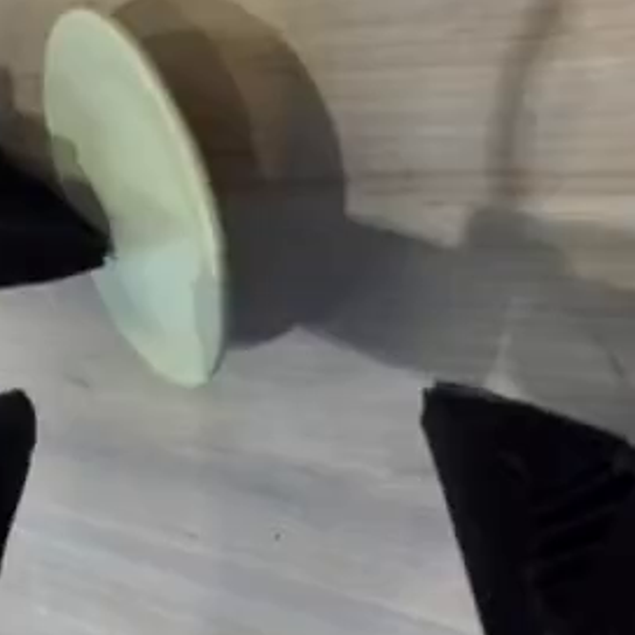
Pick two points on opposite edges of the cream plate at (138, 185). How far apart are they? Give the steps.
Actual size ~ 10.9 cm
Edge pixels: (76, 10), (205, 383)
Apparent size = sqrt((205 - 76)**2 + (383 - 10)**2) = 395 px
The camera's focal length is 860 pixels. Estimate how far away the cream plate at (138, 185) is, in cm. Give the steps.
Distance from the camera = focal length * actual size / apparent size = 860 * 10.9 / 395 = 23.7 cm
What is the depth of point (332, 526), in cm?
29.7
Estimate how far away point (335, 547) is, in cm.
30.0
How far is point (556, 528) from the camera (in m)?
0.135
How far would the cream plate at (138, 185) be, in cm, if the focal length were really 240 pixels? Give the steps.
Distance from the camera = focal length * actual size / apparent size = 240 * 10.9 / 395 = 6.6 cm
